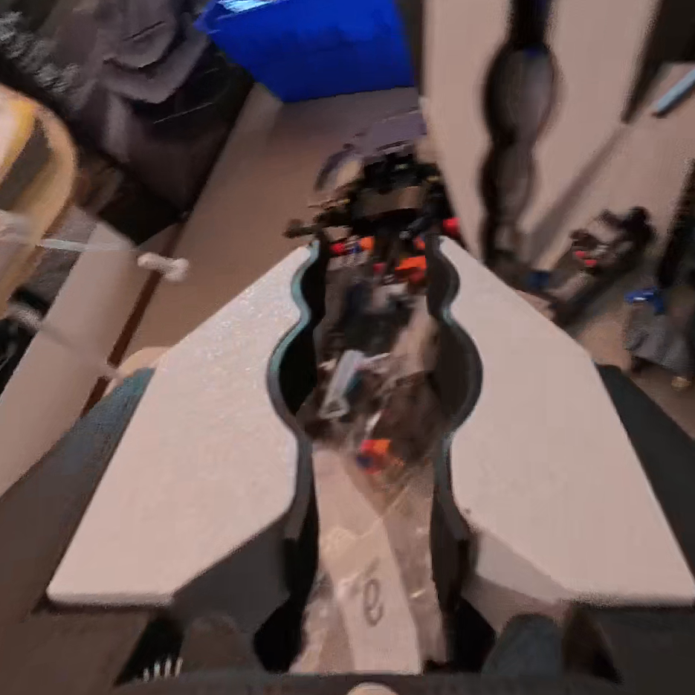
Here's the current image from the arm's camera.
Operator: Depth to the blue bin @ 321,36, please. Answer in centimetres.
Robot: 44.1
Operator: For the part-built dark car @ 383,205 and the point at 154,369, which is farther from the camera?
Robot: part-built dark car @ 383,205
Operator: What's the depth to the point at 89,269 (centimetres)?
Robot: 63.4
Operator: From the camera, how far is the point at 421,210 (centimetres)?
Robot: 32.6
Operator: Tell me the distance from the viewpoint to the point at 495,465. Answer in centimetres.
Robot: 7.7
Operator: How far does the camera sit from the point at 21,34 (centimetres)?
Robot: 44.7
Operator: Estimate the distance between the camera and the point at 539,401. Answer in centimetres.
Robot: 8.6
